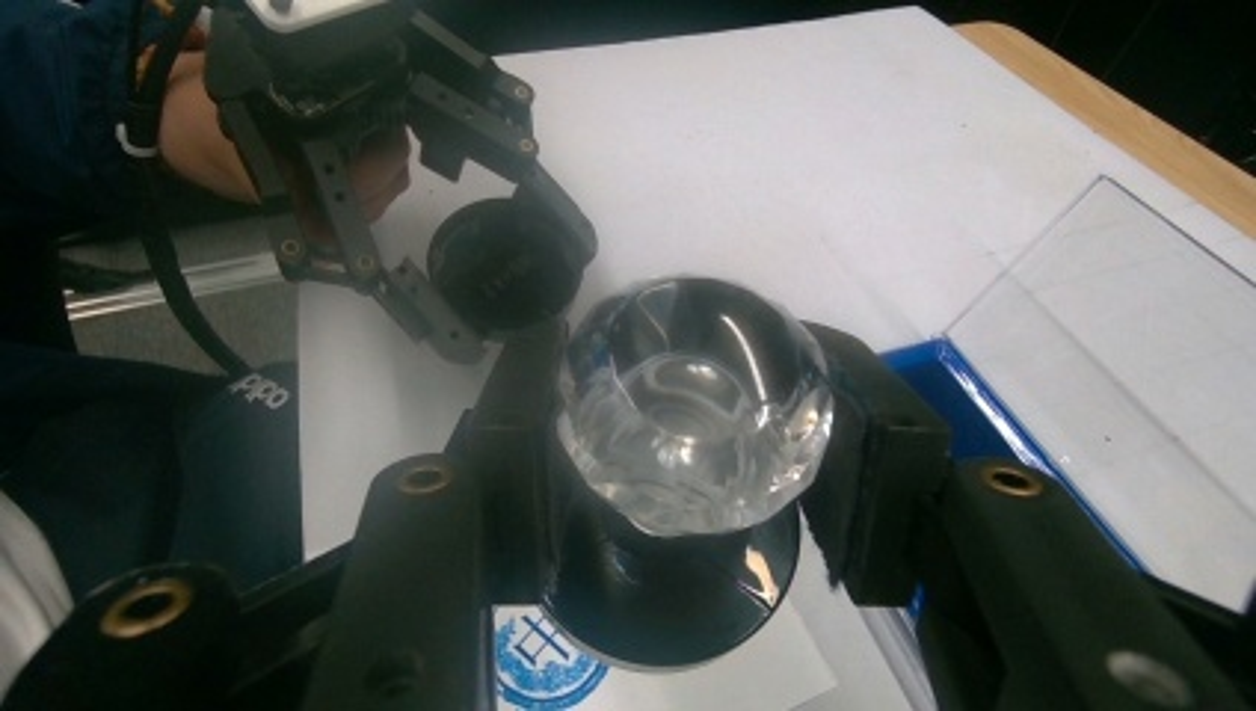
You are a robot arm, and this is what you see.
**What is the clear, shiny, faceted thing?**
It's a rounded, faceted object that looks like glass or crystal.

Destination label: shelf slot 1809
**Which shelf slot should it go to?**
Slot 1809.

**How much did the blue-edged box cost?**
I can't tell its price from the photo.

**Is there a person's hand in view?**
Yes, at the upper left.

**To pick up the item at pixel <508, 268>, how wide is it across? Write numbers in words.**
five centimetres

